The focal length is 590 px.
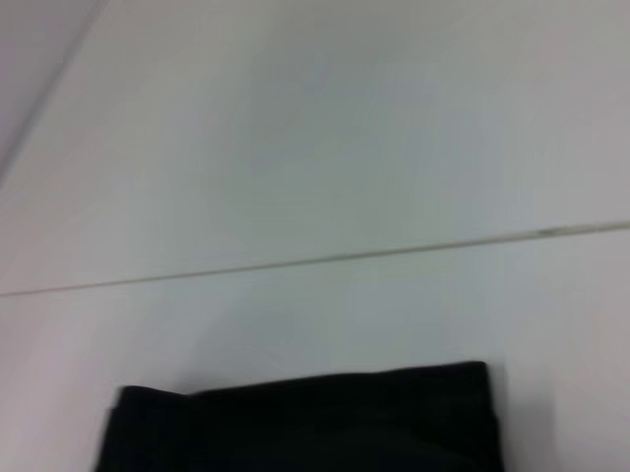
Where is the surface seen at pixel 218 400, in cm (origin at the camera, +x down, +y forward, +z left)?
(10.1, 37.1, 6.4)

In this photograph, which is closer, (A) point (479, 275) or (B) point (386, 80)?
(A) point (479, 275)

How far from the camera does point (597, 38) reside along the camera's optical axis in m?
0.39

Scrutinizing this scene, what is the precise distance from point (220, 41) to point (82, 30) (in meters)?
0.34

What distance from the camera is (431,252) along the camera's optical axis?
1.180ft

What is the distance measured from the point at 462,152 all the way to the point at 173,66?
39.6cm

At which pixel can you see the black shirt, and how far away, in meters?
[316,423], 0.330 meters

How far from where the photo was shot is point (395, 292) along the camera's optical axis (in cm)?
35.6

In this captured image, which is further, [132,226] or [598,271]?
[132,226]

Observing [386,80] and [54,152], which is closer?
[386,80]

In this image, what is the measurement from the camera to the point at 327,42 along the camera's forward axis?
0.54 m

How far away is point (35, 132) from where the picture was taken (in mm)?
756

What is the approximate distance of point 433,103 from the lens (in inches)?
16.86

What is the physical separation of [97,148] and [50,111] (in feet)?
0.56

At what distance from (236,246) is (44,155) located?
1.244 feet

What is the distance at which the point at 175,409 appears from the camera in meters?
0.37

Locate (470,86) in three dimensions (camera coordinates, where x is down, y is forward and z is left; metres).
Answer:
(-0.106, 0.419, -0.104)

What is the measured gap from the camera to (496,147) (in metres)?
0.38
